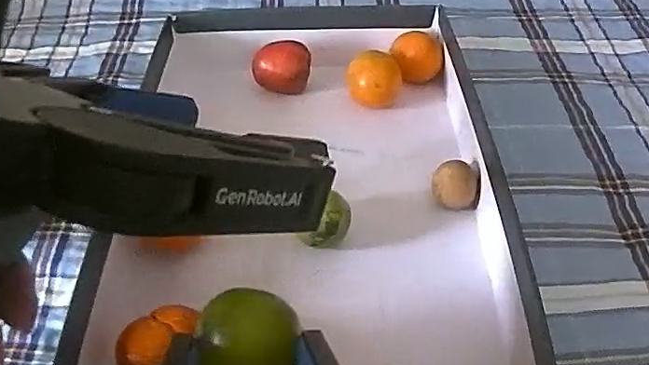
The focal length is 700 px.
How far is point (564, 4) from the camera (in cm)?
47.1
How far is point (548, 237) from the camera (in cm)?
31.3
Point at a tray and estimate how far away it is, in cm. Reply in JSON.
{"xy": [430, 290], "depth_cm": 29.6}
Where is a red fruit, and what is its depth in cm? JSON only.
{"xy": [280, 68], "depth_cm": 39.9}
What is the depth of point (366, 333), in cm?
28.2
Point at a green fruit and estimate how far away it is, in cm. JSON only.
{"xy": [249, 329], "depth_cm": 14.3}
